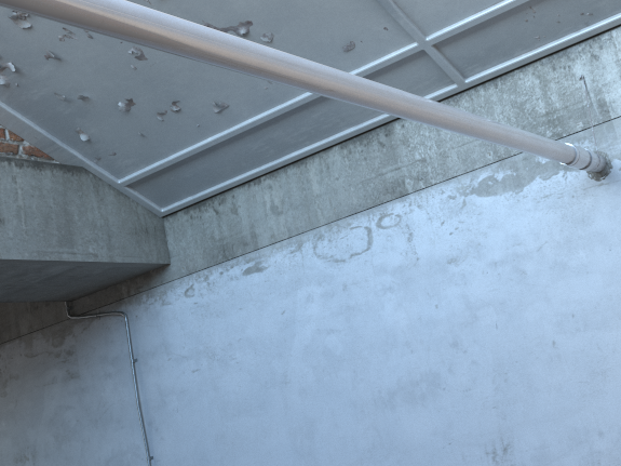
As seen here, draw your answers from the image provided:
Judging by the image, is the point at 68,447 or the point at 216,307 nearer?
the point at 216,307

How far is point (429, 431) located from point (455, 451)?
0.62 ft

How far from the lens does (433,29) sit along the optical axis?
17.0 feet

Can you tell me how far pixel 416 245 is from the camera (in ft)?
18.8

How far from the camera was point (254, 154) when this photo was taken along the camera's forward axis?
627 cm

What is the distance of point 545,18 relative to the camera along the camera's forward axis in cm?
507

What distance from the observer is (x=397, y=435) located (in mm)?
5742

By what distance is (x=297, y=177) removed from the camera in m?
6.27

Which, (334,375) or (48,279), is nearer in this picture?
(334,375)

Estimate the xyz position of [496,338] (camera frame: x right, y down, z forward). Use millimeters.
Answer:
(1040, 591, 5400)

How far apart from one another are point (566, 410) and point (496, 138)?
6.08ft

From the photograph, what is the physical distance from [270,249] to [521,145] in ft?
8.28

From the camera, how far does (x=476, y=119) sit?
3822mm

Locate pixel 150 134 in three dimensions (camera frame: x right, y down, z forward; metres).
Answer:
(-1.03, -0.64, 6.17)

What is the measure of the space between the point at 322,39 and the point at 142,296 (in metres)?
2.66

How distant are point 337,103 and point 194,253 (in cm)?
167

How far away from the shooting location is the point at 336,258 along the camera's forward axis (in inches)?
238

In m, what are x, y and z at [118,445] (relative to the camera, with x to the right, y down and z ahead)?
(-1.41, 1.56, 7.11)

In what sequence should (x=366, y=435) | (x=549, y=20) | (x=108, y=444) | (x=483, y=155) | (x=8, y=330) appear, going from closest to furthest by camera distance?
1. (x=549, y=20)
2. (x=483, y=155)
3. (x=366, y=435)
4. (x=108, y=444)
5. (x=8, y=330)

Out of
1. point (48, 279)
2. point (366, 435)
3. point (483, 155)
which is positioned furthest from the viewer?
point (48, 279)

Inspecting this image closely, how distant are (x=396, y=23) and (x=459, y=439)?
7.76 feet

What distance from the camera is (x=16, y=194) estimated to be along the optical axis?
19.6ft

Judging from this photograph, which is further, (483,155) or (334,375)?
(334,375)
